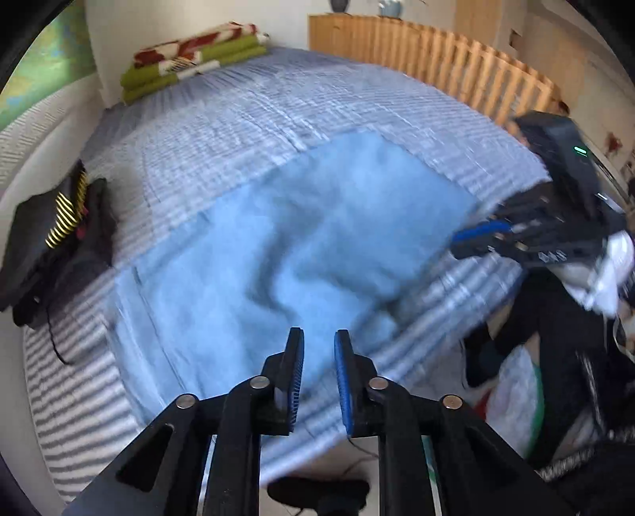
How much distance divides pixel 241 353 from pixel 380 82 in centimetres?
84.9

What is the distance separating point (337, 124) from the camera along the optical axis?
43.4 cm

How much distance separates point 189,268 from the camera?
0.25m

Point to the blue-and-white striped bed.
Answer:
(237, 120)

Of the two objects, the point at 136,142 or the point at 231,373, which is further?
the point at 136,142

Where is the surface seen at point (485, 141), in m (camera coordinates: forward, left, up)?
(0.438, -0.416, 0.318)

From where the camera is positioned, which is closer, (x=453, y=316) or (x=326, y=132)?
(x=453, y=316)

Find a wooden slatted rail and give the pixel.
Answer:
[456,59]

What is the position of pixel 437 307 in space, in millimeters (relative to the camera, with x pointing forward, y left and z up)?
(235, -127, -41)

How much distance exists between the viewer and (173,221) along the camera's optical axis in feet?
1.02

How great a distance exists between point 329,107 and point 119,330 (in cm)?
59.1

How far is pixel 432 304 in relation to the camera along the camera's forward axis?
23.7 centimetres

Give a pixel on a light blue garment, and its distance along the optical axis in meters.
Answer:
[317, 237], 0.273 meters

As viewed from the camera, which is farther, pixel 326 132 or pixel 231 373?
pixel 326 132

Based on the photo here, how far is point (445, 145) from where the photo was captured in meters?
0.40

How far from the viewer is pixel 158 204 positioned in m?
0.34

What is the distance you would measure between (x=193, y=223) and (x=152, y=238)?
0.264 ft

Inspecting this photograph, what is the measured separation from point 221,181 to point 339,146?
0.20m

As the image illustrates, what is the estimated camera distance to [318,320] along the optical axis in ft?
0.72

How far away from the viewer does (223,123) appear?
18.30 inches
